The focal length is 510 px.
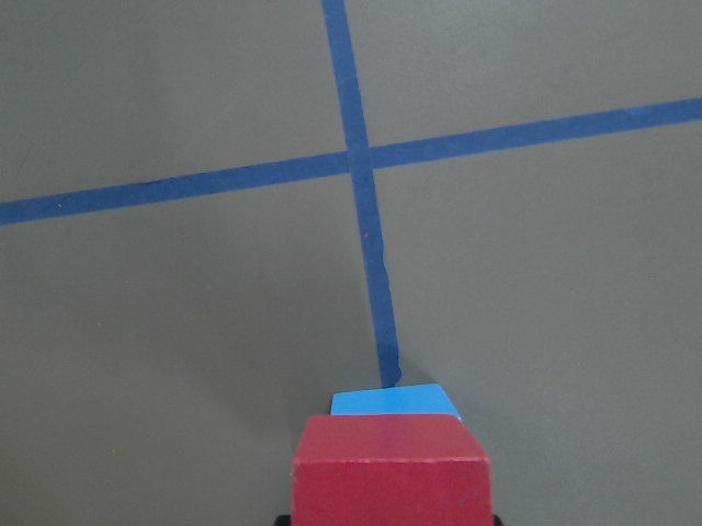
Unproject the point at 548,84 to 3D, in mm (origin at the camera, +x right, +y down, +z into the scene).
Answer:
(89, -81, 228)

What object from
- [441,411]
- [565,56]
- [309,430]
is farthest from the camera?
[565,56]

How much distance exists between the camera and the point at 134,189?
23.0 cm

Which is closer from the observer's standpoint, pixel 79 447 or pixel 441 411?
pixel 441 411

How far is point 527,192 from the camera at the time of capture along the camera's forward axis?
0.751 feet

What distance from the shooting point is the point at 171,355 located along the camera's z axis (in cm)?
23.1

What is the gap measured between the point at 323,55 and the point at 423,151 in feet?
0.205

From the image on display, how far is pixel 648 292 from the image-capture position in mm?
230

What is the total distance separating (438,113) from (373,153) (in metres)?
0.034

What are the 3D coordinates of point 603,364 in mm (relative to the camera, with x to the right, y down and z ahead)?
(115, 45, 231)

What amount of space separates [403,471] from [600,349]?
143 millimetres

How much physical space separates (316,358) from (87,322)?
0.346ft

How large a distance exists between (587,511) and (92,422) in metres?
0.230

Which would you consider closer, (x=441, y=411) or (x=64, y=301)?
(x=441, y=411)

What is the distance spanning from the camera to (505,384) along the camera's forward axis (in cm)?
23.1

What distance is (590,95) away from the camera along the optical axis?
22.8cm

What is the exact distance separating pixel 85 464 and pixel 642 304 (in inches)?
10.40

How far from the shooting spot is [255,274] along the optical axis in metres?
0.230

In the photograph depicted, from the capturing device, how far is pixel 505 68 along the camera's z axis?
228mm

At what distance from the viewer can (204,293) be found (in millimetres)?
231

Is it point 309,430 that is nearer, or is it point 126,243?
point 309,430

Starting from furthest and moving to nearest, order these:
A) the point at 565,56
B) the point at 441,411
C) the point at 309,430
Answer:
the point at 565,56 → the point at 441,411 → the point at 309,430

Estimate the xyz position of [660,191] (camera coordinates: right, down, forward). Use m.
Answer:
(0.139, -0.033, 0.229)
